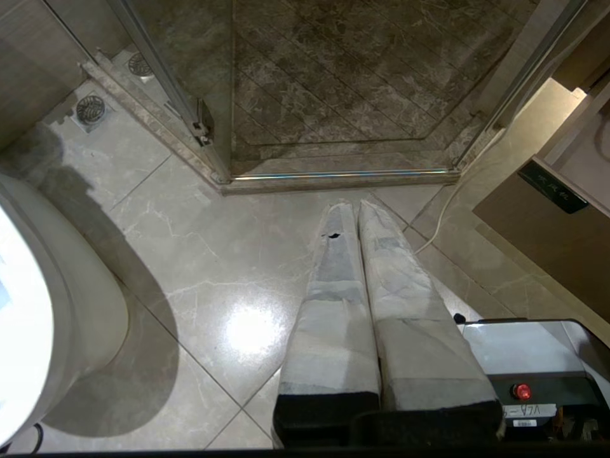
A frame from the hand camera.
> Determine whether the shower threshold near (338, 178) or the surface at (525, 250) is closer to the camera.
[a] the shower threshold near (338, 178)
[b] the surface at (525, 250)
[b] the surface at (525, 250)
> Determine whether the surface at (39, 159) or the surface at (27, 353) is closer to the camera.
[a] the surface at (39, 159)
[b] the surface at (27, 353)
[b] the surface at (27, 353)
> If I'm looking through this camera, how far away is the floor tiles near (217, 268)?
[a] 211.5cm
[b] 436.3cm
[c] 102.5cm
[d] 49.7cm
[c] 102.5cm
> From the floor tiles near (217, 268), how far is the shower threshold near (338, 178)?
[a] 37.4cm
[b] 26.5cm
[a] 37.4cm
> Say the depth of the surface at (449, 255).
[a] 100.2cm
[b] 20.7cm
[c] 35.1cm
[d] 59.3cm
[a] 100.2cm
